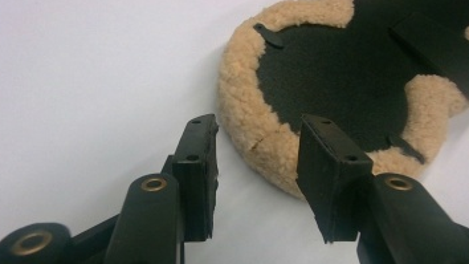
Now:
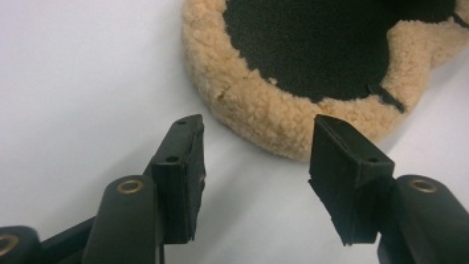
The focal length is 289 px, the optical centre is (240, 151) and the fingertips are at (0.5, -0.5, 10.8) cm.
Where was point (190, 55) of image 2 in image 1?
[225, 108]
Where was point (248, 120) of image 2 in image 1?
[279, 169]
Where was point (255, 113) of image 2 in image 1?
[285, 164]
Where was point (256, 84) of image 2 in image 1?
[287, 137]
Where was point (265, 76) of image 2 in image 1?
[295, 129]
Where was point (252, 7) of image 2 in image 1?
[281, 64]
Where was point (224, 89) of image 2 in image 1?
[257, 141]
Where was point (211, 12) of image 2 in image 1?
[245, 70]
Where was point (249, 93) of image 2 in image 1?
[281, 146]
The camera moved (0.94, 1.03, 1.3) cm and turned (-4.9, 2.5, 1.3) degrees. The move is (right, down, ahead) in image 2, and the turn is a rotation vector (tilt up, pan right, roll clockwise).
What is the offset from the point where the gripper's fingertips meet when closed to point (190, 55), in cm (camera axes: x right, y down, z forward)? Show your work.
Same point in image 1: (225, 108)
Lens distortion: small
With the camera's turn undone = (225, 108) rotated by (4.9, -2.5, -1.3) degrees = (211, 83)
Disparity in y = 83 - 55 = 28 px
Pixels from centre = 83 - 151 = -68 px
Depth = (focal length * move down - pixels from centre * move ahead) / disparity = (289 * 1.03 - (-68) * 1.3) / 28 = (297.67 - (-88.4)) / 28 = 386.07 / 28 = 13.8 cm
Right of the camera = (x - centre x) * depth / focal length = (190 - 240) * 13.8 / 289 = -2.4 cm
Down from the camera = (y - centre y) * depth / focal length = (55 - 151) * 13.8 / 289 = -4.6 cm
From the fingertips = (right, down, depth) - fingertips = (-2.4, -4.6, 13.8) - (0.5, -0.5, 10.8) = (-2.9, -4.1, 3.0) cm
Would closing now pinch that exact spot? no
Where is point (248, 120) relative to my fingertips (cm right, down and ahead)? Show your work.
Same point in image 1: (279, 169)
Lens distortion: small
With the camera's turn undone = (279, 169) rotated by (4.9, -2.5, -1.3) degrees = (266, 143)
Disparity in y = 143 - 120 = 23 px
Pixels from centre = 143 - 151 = -8 px
Depth = (focal length * move down - pixels from centre * move ahead) / disparity = (289 * 1.03 - (-8) * 1.3) / 23 = (297.67 - (-10.4)) / 23 = 308.07 / 23 = 13.4 cm
Right of the camera = (x - centre x) * depth / focal length = (248 - 240) * 13.4 / 289 = 0.4 cm
Down from the camera = (y - centre y) * depth / focal length = (120 - 151) * 13.4 / 289 = -1.4 cm
From the fingertips = (right, down, depth) - fingertips = (0.4, -1.4, 13.4) - (0.5, -0.5, 10.8) = (-0.1, -0.9, 2.6) cm
Would closing now pinch that exact spot? no
